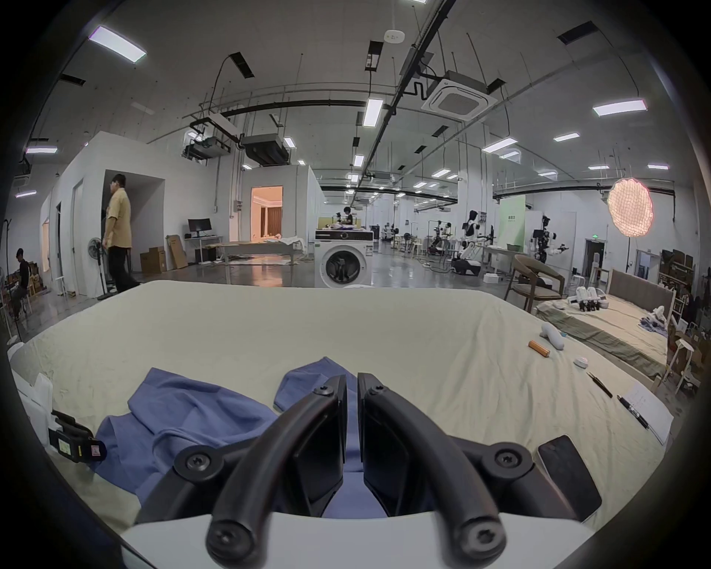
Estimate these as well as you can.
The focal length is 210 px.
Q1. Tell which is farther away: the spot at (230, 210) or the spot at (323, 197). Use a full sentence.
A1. Depth comparison of the spot at (230, 210) and the spot at (323, 197): the farther is the spot at (323, 197).

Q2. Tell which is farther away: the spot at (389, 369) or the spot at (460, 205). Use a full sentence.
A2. Depth comparison of the spot at (389, 369) and the spot at (460, 205): the farther is the spot at (460, 205).

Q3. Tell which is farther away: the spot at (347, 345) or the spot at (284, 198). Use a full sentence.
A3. Depth comparison of the spot at (347, 345) and the spot at (284, 198): the farther is the spot at (284, 198).

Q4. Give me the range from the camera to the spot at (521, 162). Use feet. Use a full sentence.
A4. In camera coordinates, the spot at (521, 162) has a depth of 20.8ft.

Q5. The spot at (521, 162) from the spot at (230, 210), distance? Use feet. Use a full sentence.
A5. The segment joining the spot at (521, 162) and the spot at (230, 210) has a length of 38.6ft.

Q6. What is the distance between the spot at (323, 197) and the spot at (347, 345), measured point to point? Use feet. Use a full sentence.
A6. The direct distance between the spot at (323, 197) and the spot at (347, 345) works out to 26.7ft.

